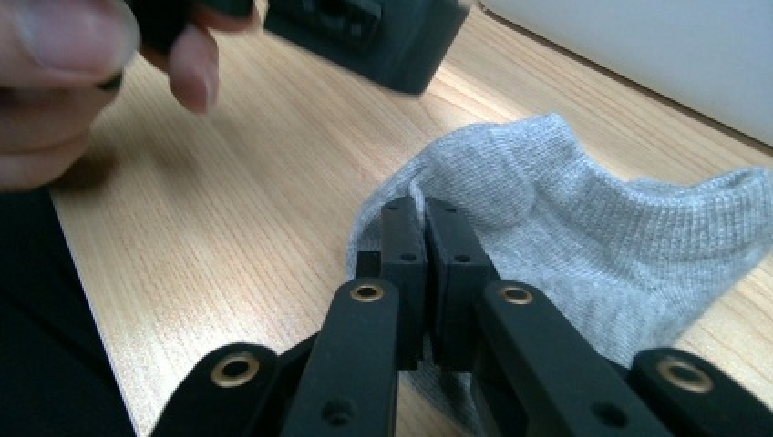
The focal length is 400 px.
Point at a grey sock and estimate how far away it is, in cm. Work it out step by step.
Location: (584, 246)
Edge pixels: (379, 186), (741, 279)
Size in pixels = sqrt((741 - 379)^2 + (279 - 186)^2) = 374 px
Physical size: about 9.5 cm
Depth = focal length * physical size / size in pixels = 400 * 9.5 / 374 = 10.2 cm
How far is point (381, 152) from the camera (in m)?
0.150
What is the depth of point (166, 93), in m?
0.175
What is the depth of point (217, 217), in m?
0.136
